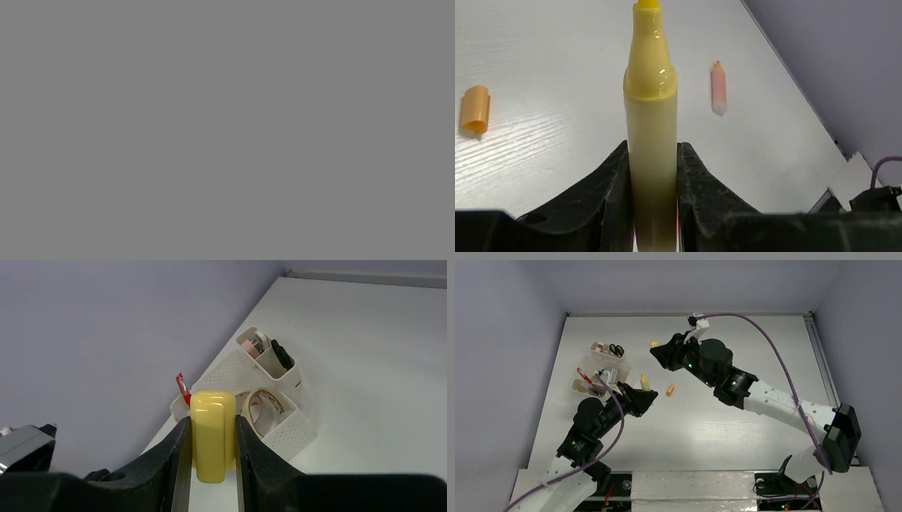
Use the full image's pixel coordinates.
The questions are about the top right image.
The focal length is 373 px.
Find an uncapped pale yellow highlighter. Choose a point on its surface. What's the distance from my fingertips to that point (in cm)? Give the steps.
Where the fingertips would meet: at (656, 148), depth ≈ 14.9 cm
Uncapped pale yellow highlighter: at (649, 150), depth ≈ 10.4 cm
Ahead = object depth - fingertip depth = 10.4 - 14.9 = -4.5 cm
Right of the fingertips ≈ 0.0 cm
Down from the fingertips ≈ -0.4 cm
Total distance = sqrt(ahead^2 + right^2 + down^2) = sqrt((-4.5)^2 + 0.0^2 + (-0.4)^2) = 4.5 cm
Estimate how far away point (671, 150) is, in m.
0.108
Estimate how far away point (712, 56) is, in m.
0.640
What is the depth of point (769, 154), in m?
0.603
